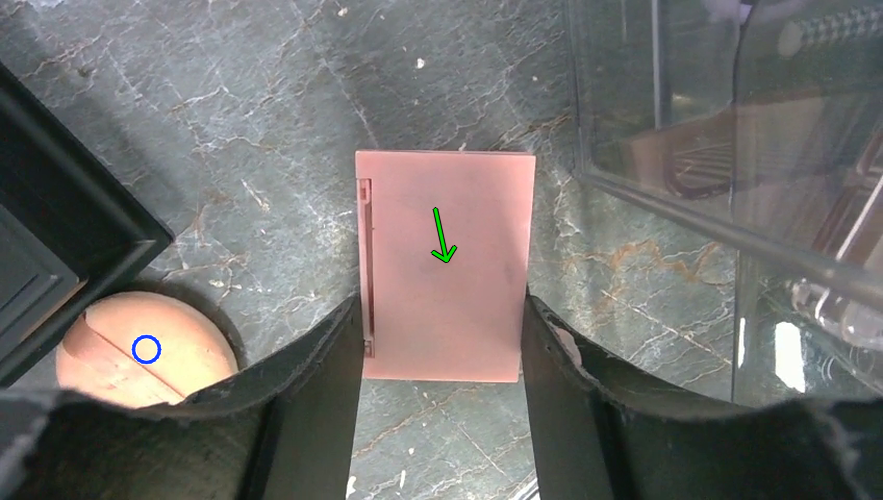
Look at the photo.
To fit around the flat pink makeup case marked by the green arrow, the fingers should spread 5.0 centimeters.
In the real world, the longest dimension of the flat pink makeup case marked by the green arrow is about 7.3 centimeters.
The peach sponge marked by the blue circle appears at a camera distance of 14.3 centimeters.
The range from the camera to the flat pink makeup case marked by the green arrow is 13.4 centimeters.
